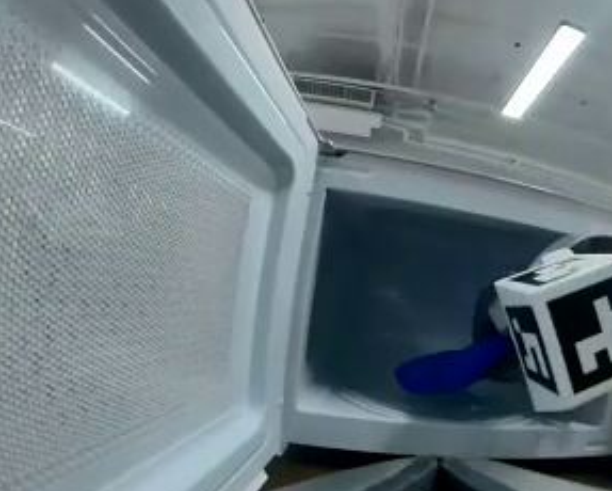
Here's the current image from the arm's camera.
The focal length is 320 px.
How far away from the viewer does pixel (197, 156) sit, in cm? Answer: about 15 centimeters
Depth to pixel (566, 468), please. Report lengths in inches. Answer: about 7 inches
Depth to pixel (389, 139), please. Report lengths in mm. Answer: about 3996 millimeters
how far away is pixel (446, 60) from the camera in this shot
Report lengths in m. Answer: about 3.20 meters
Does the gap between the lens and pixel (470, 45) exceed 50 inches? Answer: yes
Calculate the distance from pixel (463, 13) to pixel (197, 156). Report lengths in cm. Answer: about 357 centimeters
